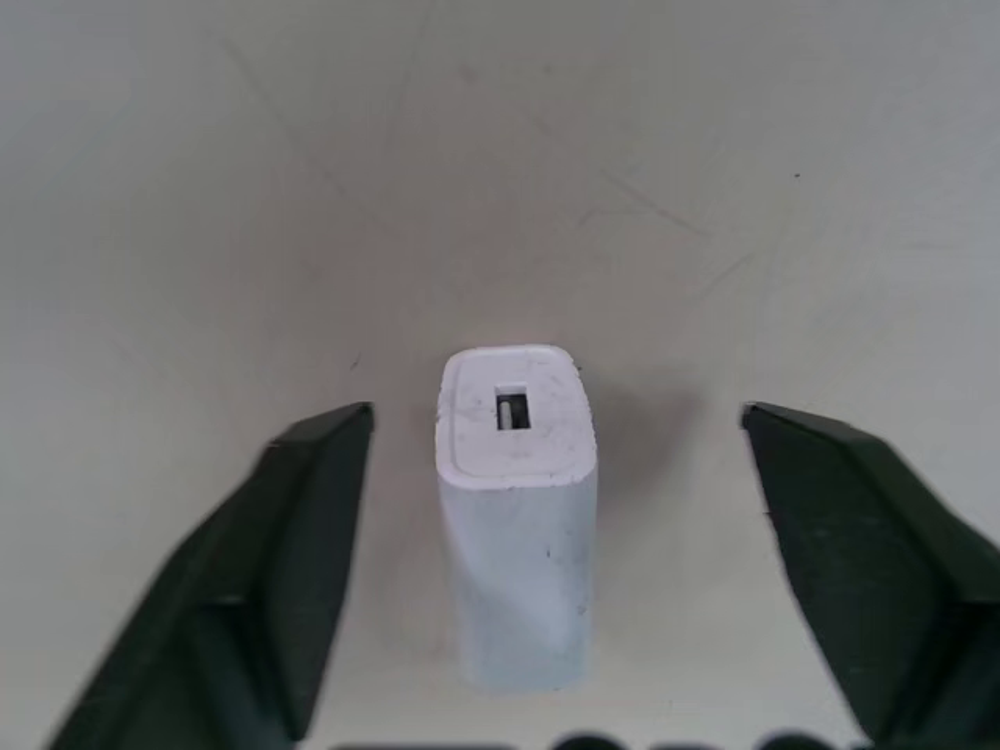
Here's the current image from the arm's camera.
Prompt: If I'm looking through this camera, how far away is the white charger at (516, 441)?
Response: roughly 8.8 centimetres

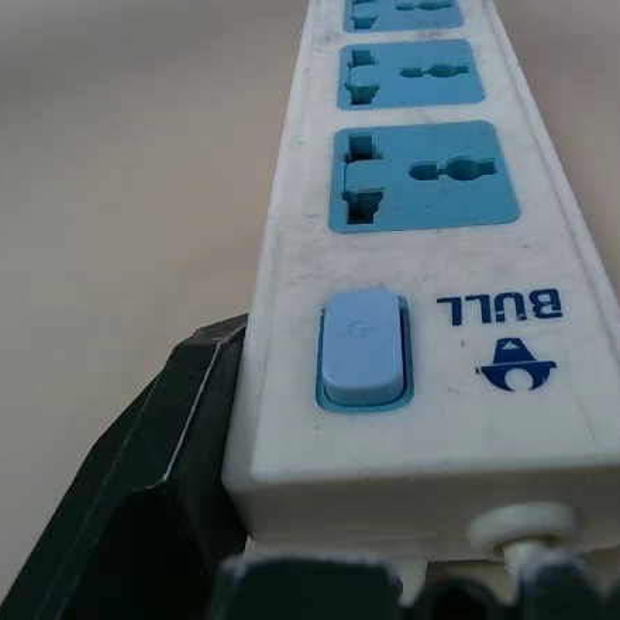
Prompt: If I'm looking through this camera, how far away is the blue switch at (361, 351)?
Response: roughly 7.2 centimetres

